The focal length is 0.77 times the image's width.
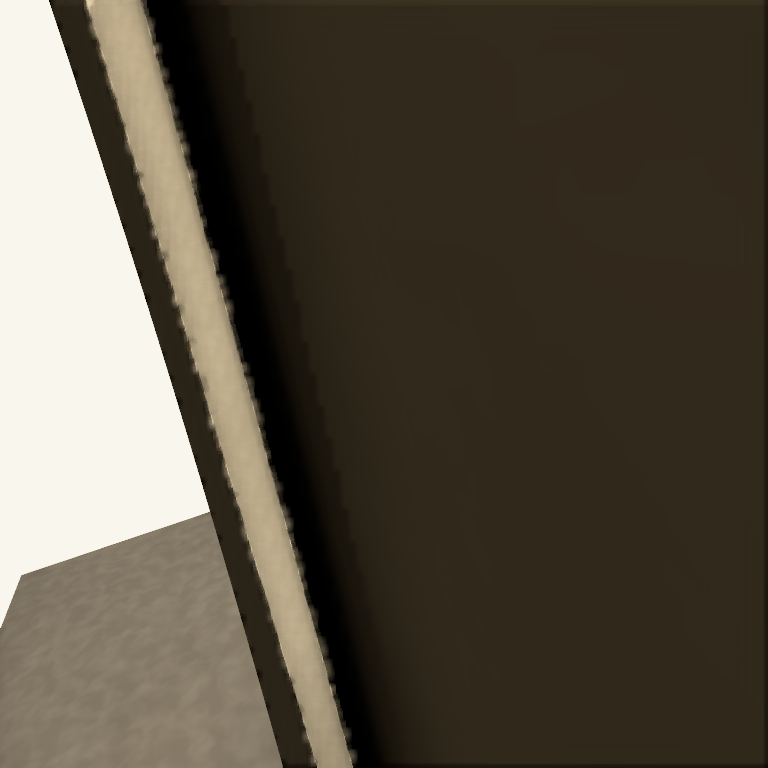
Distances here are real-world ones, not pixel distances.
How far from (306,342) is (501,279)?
18.4 centimetres

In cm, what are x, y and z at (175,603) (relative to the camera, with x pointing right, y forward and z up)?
(-52.2, 149.0, -55.0)

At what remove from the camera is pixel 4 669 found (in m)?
1.374

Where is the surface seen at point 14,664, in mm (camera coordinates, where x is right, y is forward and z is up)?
(-859, 1384, -652)

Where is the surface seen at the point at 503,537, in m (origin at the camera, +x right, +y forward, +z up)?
(0.025, 0.125, -0.032)

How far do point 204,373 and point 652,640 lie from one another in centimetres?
65.1

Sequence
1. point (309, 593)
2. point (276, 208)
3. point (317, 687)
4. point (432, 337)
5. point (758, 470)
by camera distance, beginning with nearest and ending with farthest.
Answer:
point (758, 470), point (432, 337), point (276, 208), point (309, 593), point (317, 687)

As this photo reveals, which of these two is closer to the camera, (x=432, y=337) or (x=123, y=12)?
(x=432, y=337)

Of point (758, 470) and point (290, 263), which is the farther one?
point (290, 263)

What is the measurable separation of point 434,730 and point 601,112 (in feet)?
0.829

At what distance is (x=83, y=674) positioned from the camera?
1.307 m

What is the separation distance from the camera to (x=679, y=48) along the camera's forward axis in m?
0.055

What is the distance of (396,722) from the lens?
0.344m

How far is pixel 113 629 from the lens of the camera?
1.438 m

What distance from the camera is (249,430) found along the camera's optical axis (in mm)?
720

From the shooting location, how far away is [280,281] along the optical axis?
0.956 feet

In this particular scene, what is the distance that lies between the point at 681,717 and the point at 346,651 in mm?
457

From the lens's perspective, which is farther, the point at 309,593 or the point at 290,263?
the point at 309,593

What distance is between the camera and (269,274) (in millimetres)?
317

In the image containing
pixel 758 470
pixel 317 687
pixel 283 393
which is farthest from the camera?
pixel 317 687

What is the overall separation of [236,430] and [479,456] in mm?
624

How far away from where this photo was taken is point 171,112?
0.612 meters

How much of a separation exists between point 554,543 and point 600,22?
0.079 m
